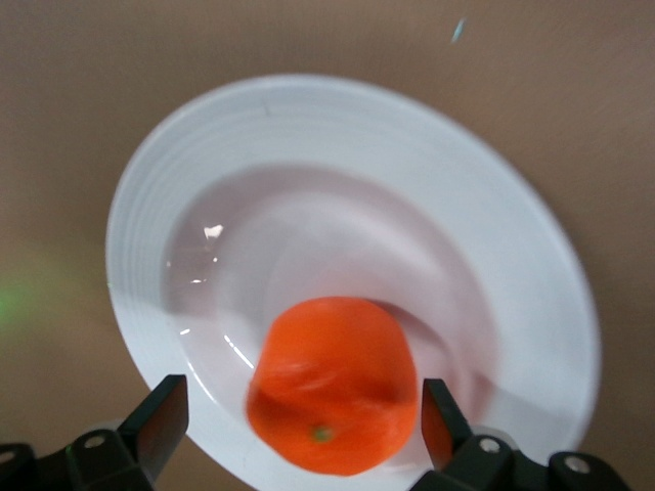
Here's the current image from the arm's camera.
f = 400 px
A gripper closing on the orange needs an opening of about 64 mm.
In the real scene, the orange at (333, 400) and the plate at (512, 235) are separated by 83 mm, point to point.
